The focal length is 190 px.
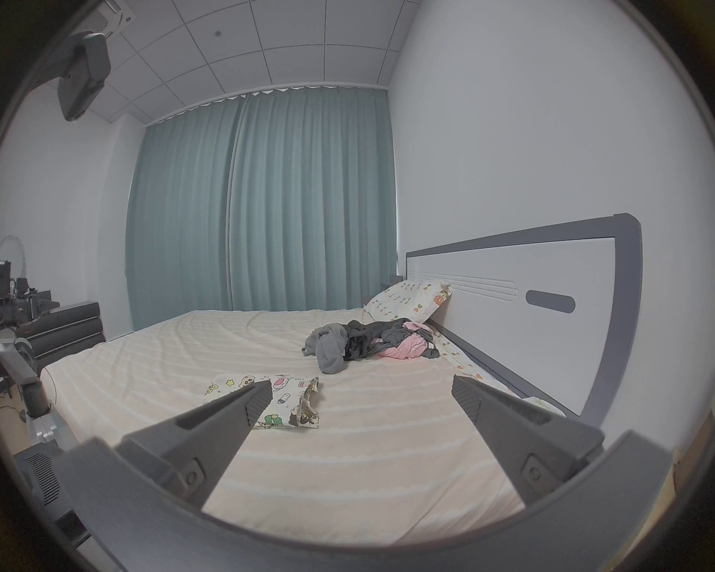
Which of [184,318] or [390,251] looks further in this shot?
[390,251]

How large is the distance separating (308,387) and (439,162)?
3.942ft

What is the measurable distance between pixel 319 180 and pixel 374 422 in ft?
6.335

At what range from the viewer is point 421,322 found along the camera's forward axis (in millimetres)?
881

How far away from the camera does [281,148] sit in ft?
5.335

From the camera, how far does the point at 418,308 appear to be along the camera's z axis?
35.33 inches

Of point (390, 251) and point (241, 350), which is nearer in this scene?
point (241, 350)

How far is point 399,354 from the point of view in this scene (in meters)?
0.706

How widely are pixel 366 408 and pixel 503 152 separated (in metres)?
0.887

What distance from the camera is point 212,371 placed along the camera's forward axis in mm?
561

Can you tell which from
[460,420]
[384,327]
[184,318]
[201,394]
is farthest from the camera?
[184,318]

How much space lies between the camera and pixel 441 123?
0.812 m

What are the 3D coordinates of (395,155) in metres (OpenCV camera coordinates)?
(0.397, -1.361, 1.749)

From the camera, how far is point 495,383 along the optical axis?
0.458 metres

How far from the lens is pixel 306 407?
402 mm

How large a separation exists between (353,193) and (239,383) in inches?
70.98

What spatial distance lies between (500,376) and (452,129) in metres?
1.084

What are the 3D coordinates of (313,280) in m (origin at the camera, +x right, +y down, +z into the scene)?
(-0.419, -0.053, 1.832)

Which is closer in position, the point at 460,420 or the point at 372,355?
the point at 460,420

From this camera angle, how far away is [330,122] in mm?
1664

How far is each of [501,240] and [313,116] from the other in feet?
7.292

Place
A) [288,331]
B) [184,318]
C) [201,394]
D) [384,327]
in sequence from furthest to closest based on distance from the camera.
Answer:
[184,318]
[288,331]
[384,327]
[201,394]

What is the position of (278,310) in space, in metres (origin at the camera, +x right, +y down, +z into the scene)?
(-0.774, 0.232, 1.813)
